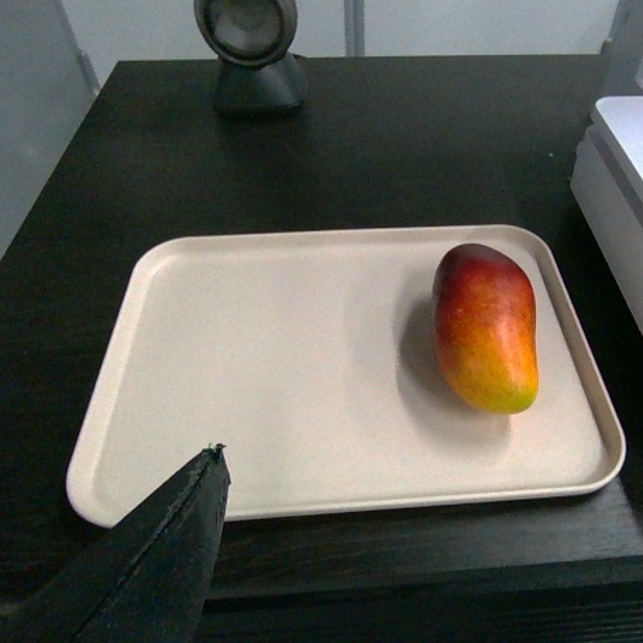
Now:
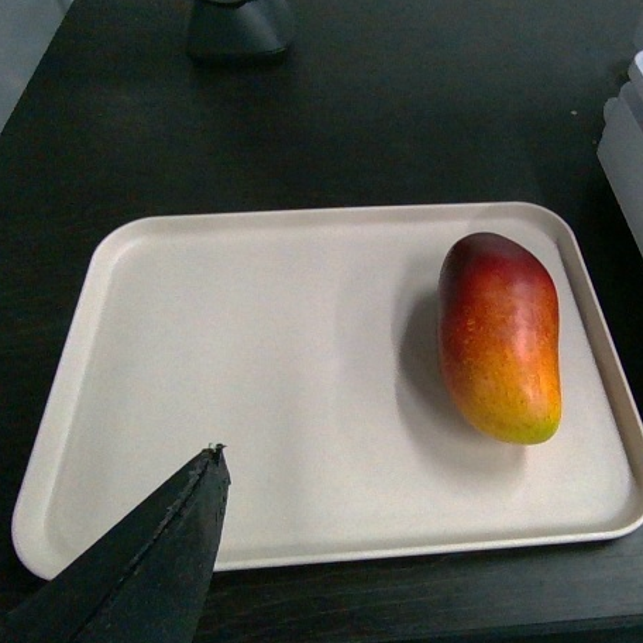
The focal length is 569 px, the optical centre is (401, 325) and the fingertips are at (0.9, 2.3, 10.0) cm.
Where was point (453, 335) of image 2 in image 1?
[444, 321]
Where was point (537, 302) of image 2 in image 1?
[516, 294]
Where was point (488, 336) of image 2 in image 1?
[474, 320]
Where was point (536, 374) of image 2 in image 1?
[515, 350]
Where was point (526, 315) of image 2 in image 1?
[506, 303]
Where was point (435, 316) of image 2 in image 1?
[430, 313]
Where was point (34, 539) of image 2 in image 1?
[85, 497]
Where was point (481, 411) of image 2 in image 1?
[469, 381]
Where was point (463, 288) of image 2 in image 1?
[452, 283]
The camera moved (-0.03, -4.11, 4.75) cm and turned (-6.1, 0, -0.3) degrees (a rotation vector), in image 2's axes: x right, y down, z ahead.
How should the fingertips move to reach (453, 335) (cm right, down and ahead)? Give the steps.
Match in image 1: (444, 321)
Lens distortion: small
With the camera's turn undone = (444, 321) rotated by (6.1, 0, 0.3) degrees = (444, 260)
Shift in y = 260 - 335 = -75 px
Pixels from centre = 260 - 325 = -65 px
Depth = (focal length * move down - pixels from centre * move ahead) / shift = (569 * (-4.11) - (-65) * 4.75) / (-75) = (-2338.59 - (-308.75)) / (-75) = -2029.84 / (-75) = 27.1 cm
Right of the camera = (x - centre x) * depth / focal length = (453 - 401) * 27.1 / 569 = 2.5 cm
Down from the camera = (y - centre y) * depth / focal length = (335 - 325) * 27.1 / 569 = 0.5 cm
From the fingertips = (right, down, depth) - fingertips = (2.5, 0.5, 27.1) - (0.9, 2.3, 10.0) = (1.6, -1.8, 17.1) cm
Between the fingers? no
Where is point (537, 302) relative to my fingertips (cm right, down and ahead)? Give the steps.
Match in image 1: (516, 294)
Lens distortion: small
With the camera's turn undone = (516, 294) rotated by (6.1, 0, 0.3) degrees = (518, 233)
Shift in y = 233 - 302 = -69 px
Pixels from centre = 233 - 325 = -92 px
Depth = (focal length * move down - pixels from centre * move ahead) / shift = (569 * (-4.11) - (-92) * 4.75) / (-69) = (-2338.59 - (-437)) / (-69) = -1901.59 / (-69) = 27.6 cm
Right of the camera = (x - centre x) * depth / focal length = (537 - 401) * 27.6 / 569 = 6.6 cm
Down from the camera = (y - centre y) * depth / focal length = (302 - 325) * 27.6 / 569 = -1.1 cm
From the fingertips = (right, down, depth) - fingertips = (6.6, -1.1, 27.6) - (0.9, 2.3, 10.0) = (5.7, -3.4, 17.6) cm
Between the fingers? no
